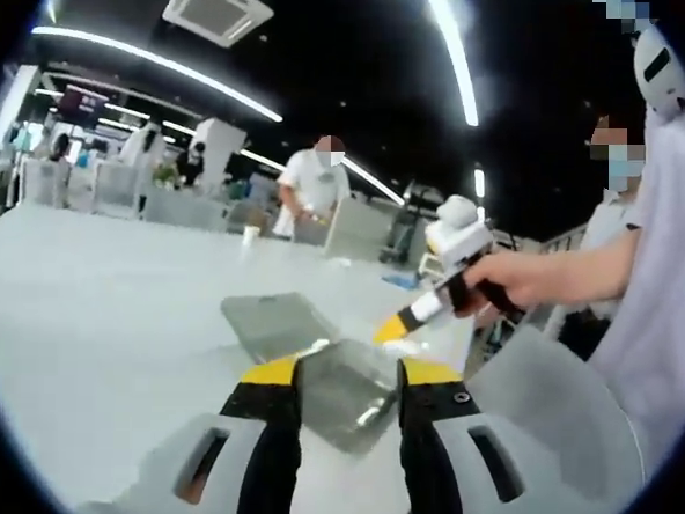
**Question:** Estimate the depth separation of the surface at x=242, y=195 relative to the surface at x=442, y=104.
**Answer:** approx. 1.07 m

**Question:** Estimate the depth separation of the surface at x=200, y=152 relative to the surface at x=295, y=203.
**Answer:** approx. 1.75 m

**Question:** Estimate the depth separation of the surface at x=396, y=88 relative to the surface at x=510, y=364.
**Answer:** approx. 2.17 m

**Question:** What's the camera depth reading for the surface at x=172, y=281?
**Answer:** approx. 0.43 m

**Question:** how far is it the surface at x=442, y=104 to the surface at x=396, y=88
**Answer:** approx. 0.61 m

